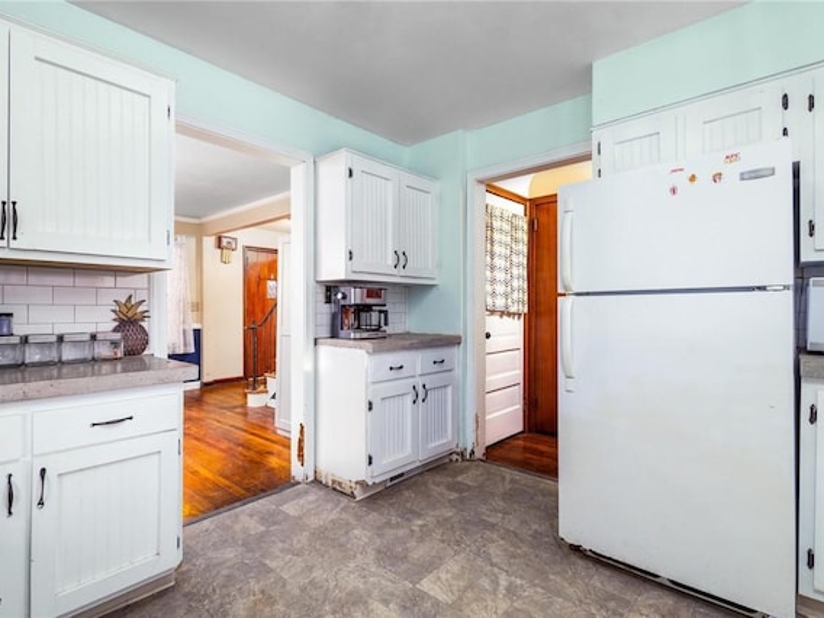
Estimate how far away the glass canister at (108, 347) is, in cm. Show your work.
Edges: (93, 345), (123, 345)
True size ≈ 14.1 cm
Size in pixels = 123 − 93 = 30 px
Focal length ≈ 420 px
Depth = focal length × true size ÷ size in pixels = 420 × 14.1 ÷ 30 = 197.4 cm
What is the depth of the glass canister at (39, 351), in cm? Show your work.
Edges: (24, 350), (59, 350)
True size ≈ 15.1 cm
Size in pixels = 59 − 24 = 35 px
Depth = focal length × true size ÷ size in pixels = 420 × 15.1 ÷ 35 = 181.2 cm
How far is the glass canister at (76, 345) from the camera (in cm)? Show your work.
Edges: (59, 347), (93, 347)
True size ≈ 15.2 cm
Size in pixels = 93 − 59 = 34 px
Depth = focal length × true size ÷ size in pixels = 420 × 15.2 ÷ 34 = 187.8 cm
